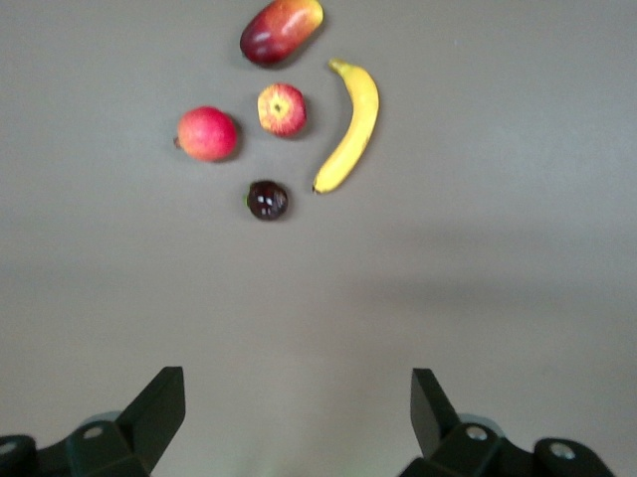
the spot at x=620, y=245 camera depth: 58 cm.
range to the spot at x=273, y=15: 50 cm.
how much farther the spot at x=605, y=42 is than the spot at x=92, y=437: 44 cm.
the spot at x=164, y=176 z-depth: 60 cm.
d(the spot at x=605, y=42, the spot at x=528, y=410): 57 cm.
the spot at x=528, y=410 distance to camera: 64 cm.
